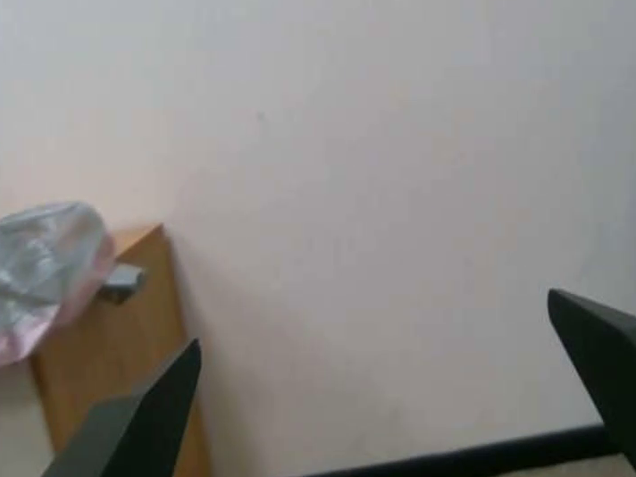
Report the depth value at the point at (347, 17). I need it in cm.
About 63.5 cm.
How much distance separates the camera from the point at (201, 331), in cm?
About 73.6 cm.
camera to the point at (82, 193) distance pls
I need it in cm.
About 70.3 cm.
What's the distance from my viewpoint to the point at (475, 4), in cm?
About 62.0 cm.
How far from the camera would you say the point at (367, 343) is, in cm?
About 72.6 cm.
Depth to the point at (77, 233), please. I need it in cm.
About 48.0 cm.
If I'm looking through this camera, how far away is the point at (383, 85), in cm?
About 64.8 cm.
